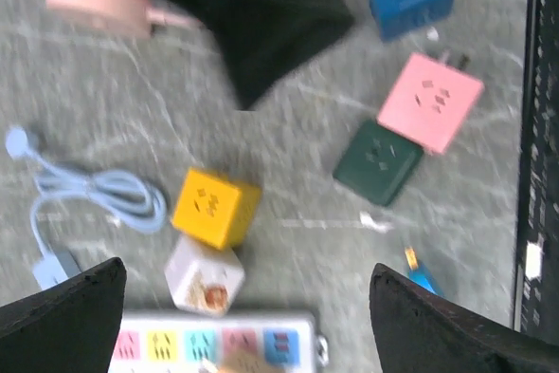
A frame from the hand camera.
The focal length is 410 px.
Given a maximum fingertip travel of 54 centimetres, is the yellow cube at (216, 208) out of reach of the gripper? (yes/no) no
Using the socket as the origin, is the white cube at (202, 273) up or down along the image's vertical axis? up
Which horizontal direction in the frame should the gripper slide to get away from the white cube at (202, 273)? right
Along the horizontal axis, is the gripper to the left of the socket? (yes/no) no
